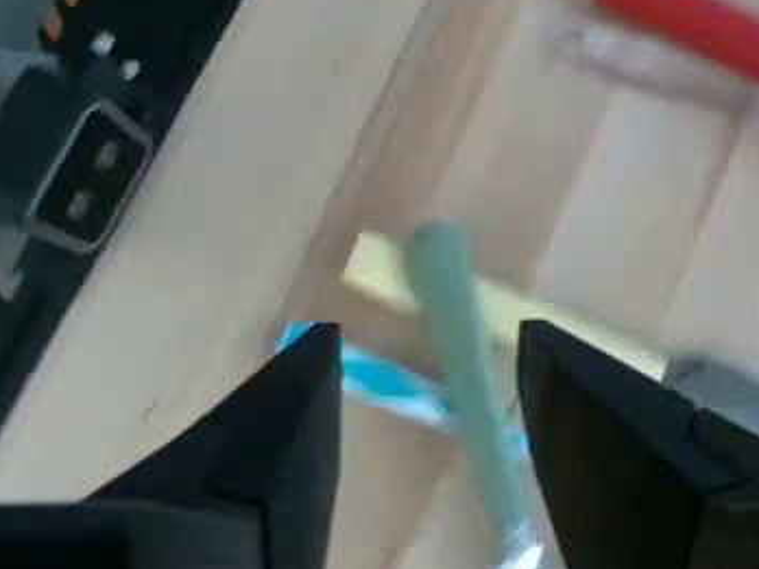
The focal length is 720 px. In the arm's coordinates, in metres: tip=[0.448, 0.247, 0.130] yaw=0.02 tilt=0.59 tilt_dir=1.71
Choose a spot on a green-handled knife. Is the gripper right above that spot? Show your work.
Green-handled knife: pixel (446, 295)
Where the gripper would land: (440, 382)
Offset right in the picture ≈ 0.002 m
Offset up in the picture ≈ 0.027 m
Picture right, in the arm's axes = (cos(yaw), sin(yaw)) = (cos(0.02), sin(0.02)) = (1.000, 0.020)
Picture up, in the arm's axes = (-sin(yaw), cos(yaw)) = (-0.020, 1.000)
Move = offset right × picture right + offset up × picture up = 0.002 × (1.000, 0.020) + 0.027 × (-0.020, 1.000) = (0.001, 0.027) m
New position = tip + move = (0.448, 0.247) + (0.001, 0.027) = (0.449, 0.274) m
Distance to move = √(0.001² + 0.027²) = 0.027 m
Lined up (within 0.02 m)? 0.027 ≥ 0.02, so no
